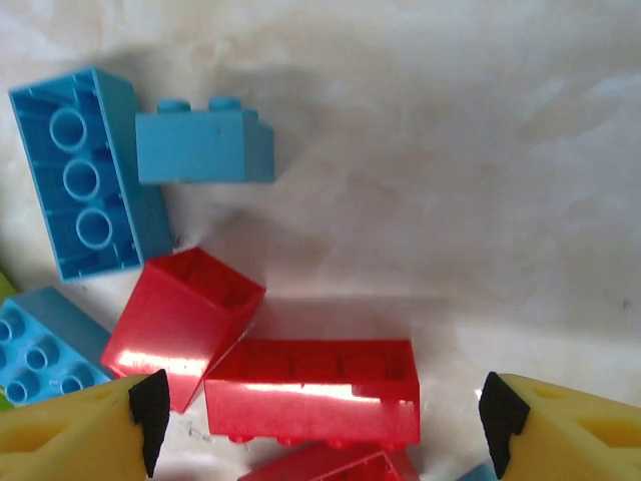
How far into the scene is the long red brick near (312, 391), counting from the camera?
about 117 mm

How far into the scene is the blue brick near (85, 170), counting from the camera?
about 128 mm

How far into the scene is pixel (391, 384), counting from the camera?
about 114 mm

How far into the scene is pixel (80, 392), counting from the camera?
about 79 mm

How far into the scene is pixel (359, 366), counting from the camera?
about 124 mm

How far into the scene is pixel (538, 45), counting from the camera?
about 121 mm

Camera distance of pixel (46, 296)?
about 152 mm

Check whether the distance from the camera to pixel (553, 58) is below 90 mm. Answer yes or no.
no

